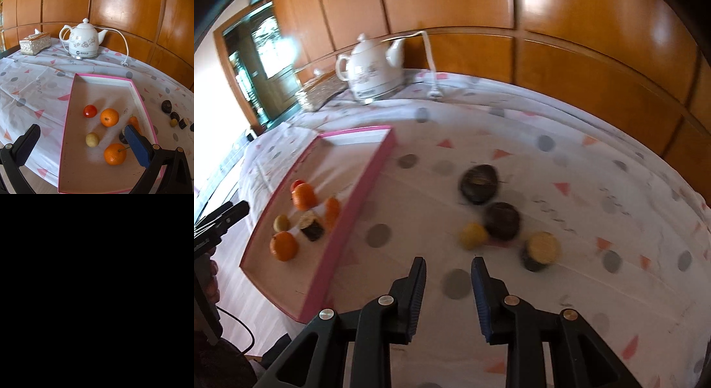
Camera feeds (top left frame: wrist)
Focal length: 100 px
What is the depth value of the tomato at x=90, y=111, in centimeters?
It's 21.1cm away.
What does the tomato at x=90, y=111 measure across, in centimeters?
Close to 2.9cm.
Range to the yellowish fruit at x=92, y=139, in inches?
Maybe 6.5in.
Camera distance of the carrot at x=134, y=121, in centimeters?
19.9cm, roughly.
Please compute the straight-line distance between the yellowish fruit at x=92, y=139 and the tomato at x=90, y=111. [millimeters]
Approximately 64mm.
